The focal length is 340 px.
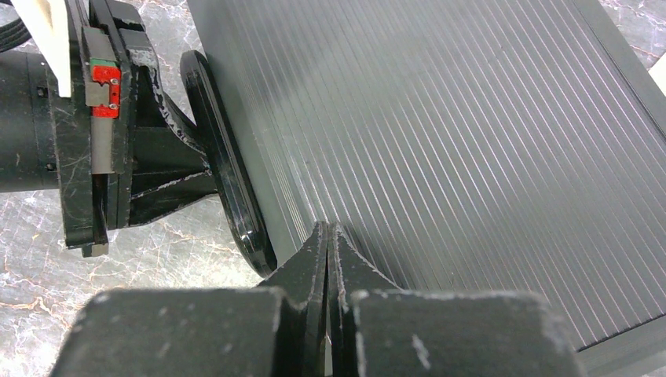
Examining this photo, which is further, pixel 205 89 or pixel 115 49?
pixel 205 89

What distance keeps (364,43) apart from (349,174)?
0.228ft

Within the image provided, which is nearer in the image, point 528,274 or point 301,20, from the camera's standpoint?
point 528,274

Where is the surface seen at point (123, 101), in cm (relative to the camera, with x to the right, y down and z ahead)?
(-7.4, -3.2, 12.1)

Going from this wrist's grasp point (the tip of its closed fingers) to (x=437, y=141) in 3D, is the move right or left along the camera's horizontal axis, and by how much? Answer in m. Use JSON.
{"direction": "right", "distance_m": 0.052}

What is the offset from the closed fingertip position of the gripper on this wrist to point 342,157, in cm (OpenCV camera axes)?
(0.7, -3.2, 1.0)

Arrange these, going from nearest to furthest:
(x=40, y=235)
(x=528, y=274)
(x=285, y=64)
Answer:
(x=528, y=274) < (x=285, y=64) < (x=40, y=235)

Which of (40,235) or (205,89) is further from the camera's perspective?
(40,235)

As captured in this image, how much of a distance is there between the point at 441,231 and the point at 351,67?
9.1 centimetres

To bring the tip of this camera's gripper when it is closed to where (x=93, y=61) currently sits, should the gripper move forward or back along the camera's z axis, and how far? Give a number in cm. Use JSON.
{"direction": "back", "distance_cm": 4.0}

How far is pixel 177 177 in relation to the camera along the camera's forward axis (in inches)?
7.51

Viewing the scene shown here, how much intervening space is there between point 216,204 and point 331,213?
5.42 inches

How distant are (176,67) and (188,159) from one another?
0.471 ft

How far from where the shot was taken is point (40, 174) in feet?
0.43

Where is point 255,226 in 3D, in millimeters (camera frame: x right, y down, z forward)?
(-36, 18, 163)

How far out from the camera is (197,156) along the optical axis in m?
0.19

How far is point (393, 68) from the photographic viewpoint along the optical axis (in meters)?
0.17

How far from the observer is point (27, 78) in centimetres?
12.3

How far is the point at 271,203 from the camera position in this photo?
0.16m

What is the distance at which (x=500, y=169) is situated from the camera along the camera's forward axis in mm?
157

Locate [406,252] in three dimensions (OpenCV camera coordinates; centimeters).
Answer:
(3.3, 2.8, 15.0)

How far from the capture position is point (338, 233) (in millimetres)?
126

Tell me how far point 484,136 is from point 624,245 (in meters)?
0.08

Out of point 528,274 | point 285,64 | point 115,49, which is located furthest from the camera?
point 285,64

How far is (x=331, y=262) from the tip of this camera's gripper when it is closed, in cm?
5.2

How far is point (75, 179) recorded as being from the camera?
5.15 inches
